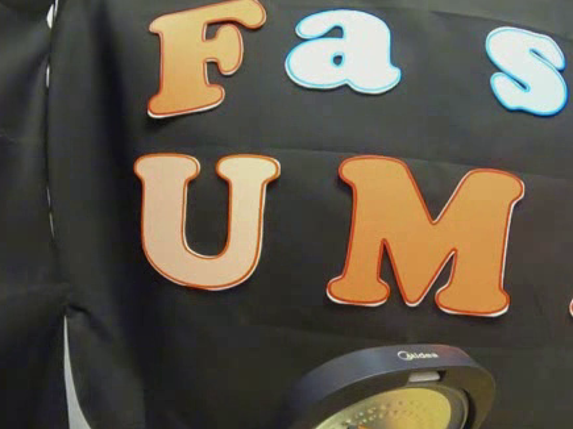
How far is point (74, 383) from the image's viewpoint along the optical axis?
0.92 m

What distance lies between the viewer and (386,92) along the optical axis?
814 millimetres

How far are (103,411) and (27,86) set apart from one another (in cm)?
99.7

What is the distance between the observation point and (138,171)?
2.980ft

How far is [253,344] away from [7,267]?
1.870 ft

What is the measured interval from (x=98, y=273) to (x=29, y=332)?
0.792ft

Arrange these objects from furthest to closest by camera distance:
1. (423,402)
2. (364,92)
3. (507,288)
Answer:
(364,92) → (507,288) → (423,402)

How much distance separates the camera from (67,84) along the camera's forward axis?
3.058 ft

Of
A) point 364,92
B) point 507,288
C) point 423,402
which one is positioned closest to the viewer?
point 423,402

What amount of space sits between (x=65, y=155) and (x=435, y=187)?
33.36 inches

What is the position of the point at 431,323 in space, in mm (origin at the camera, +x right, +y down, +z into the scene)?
(289, 234, 767)

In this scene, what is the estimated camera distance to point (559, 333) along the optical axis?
71.7 cm

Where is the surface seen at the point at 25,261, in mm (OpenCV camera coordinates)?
(-585, 107, 811)

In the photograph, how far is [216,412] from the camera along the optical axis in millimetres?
876

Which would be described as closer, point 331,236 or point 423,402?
point 423,402

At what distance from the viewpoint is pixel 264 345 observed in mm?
845

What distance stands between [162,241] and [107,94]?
45.9cm

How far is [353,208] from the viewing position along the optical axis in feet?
2.63

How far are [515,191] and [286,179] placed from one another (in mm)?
462

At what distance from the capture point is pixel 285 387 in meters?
0.83

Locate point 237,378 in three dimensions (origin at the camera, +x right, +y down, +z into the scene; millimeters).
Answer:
(-103, 410, 859)

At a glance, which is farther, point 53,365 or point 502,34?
point 53,365

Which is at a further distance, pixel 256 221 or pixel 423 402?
pixel 256 221
